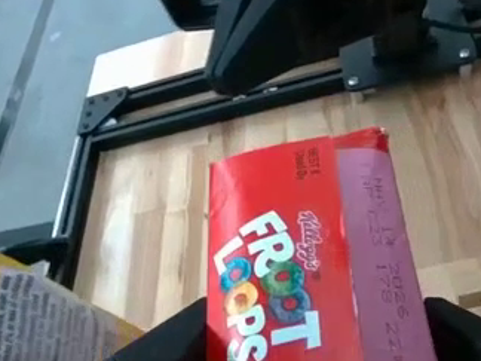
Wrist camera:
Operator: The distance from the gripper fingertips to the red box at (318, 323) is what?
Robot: approximately 0.027 meters
